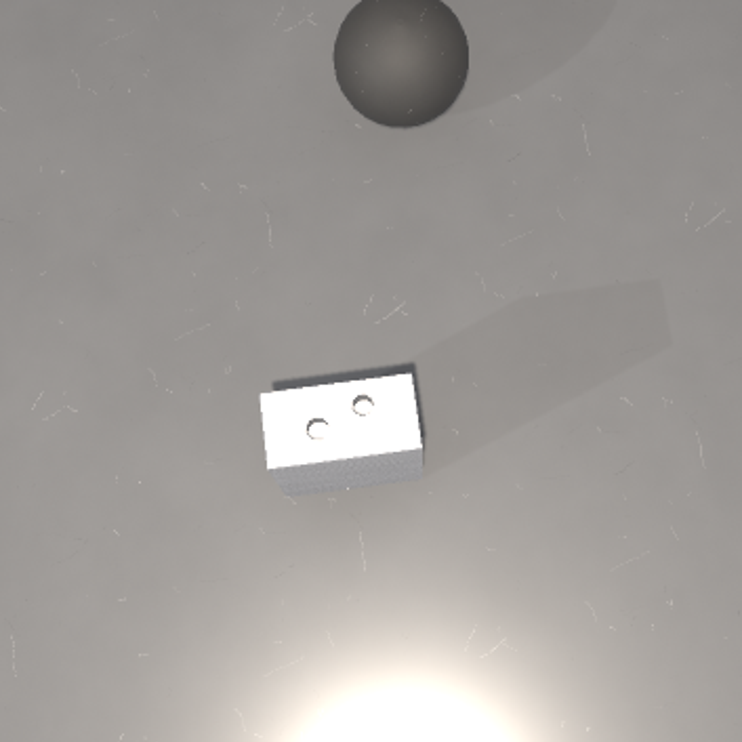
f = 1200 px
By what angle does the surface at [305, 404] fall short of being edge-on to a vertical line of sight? 90°
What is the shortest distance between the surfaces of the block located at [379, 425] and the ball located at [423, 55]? 13.8cm
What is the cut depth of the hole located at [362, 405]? 1.1cm
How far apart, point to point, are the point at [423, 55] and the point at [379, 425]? 18.1cm
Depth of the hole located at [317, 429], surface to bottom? 1.0cm
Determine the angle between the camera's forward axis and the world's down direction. 15°
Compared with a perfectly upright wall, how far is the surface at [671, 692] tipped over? 90°
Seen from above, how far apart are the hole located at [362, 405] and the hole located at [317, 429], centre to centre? 2.1cm
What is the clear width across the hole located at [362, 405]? 0.9cm
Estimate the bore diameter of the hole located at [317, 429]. 1.0cm
